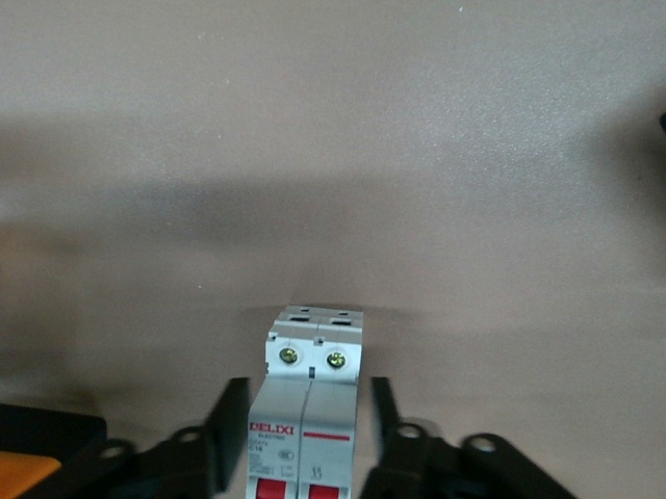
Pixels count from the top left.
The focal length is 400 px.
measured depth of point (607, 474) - 19.2 centimeters
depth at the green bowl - Not in frame
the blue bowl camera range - No blue bowl in this image
